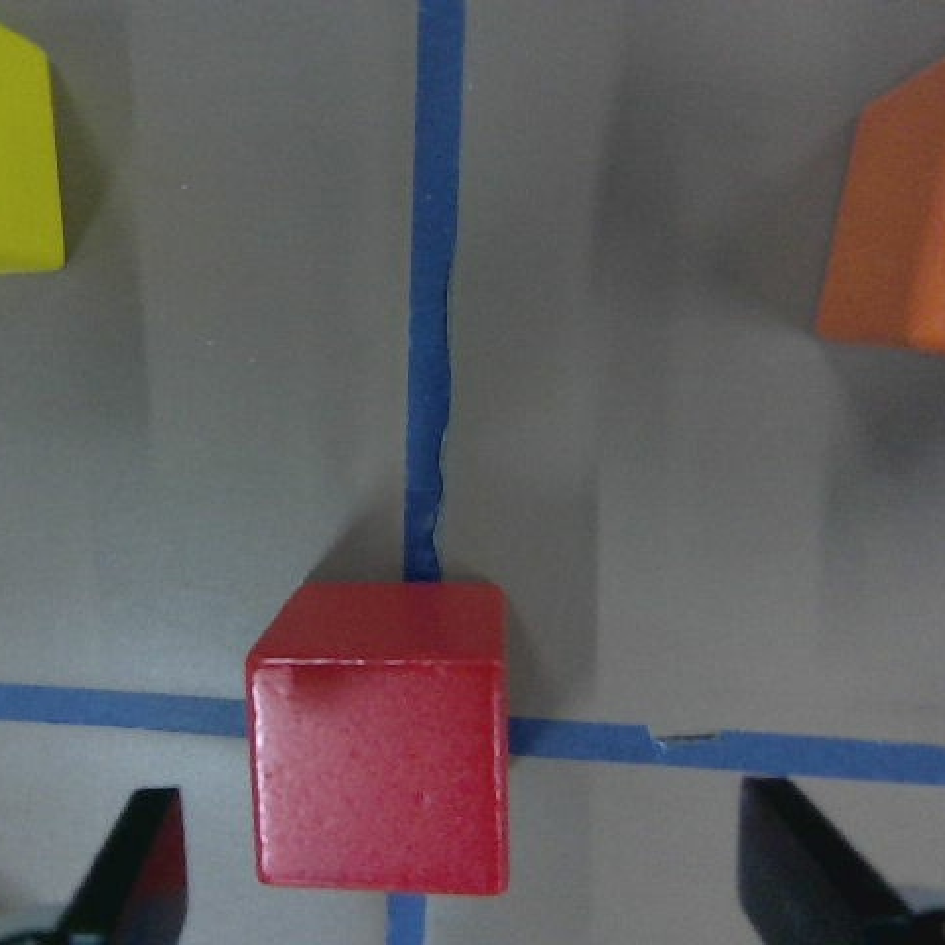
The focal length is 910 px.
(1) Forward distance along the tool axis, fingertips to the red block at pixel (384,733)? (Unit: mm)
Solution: 14 millimeters along the approach axis.
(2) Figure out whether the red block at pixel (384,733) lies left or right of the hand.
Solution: left
